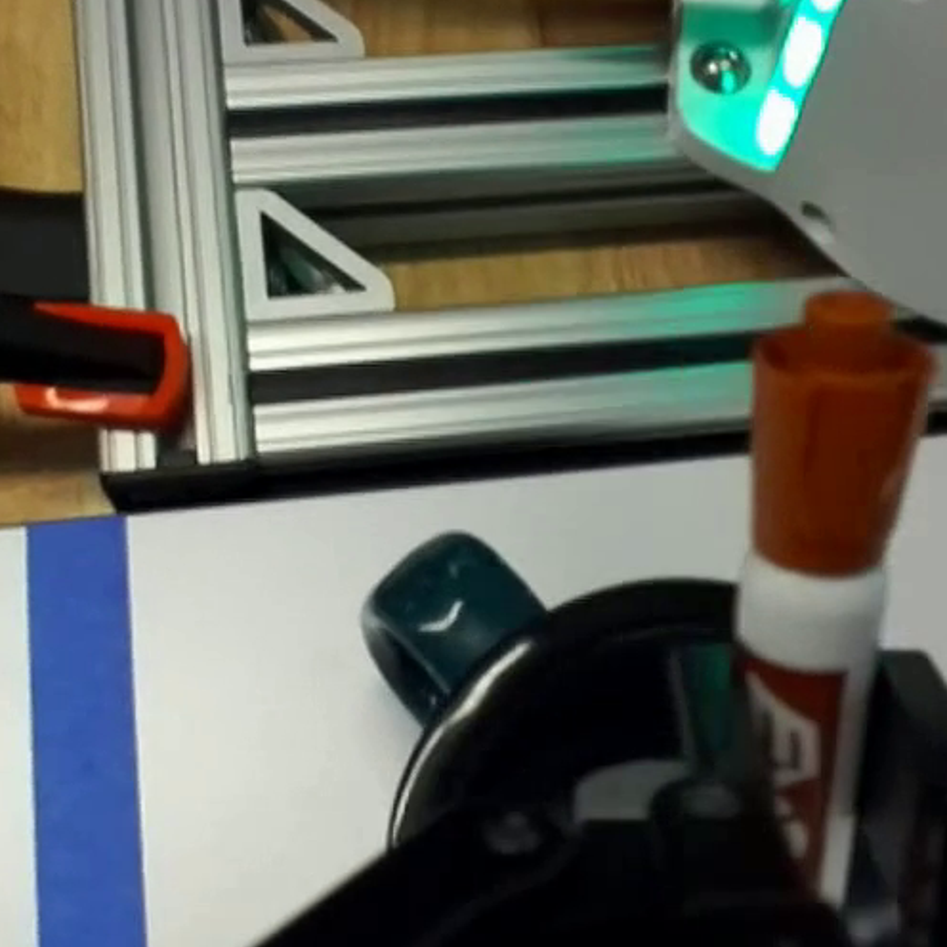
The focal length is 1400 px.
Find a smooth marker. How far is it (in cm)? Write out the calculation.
Pixel: (841, 369)
Edges: (738, 579), (885, 603)
Apparent size = √((885 − 738)² + (603 − 579)²) = 149 px
Actual size ≈ 1.7 cm
Distance from the camera = focal length × actual size / apparent size = 1400 × 1.7 / 149 = 16.0 cm
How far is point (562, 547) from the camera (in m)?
0.347
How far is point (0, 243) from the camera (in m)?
0.351
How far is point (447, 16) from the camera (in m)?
0.417
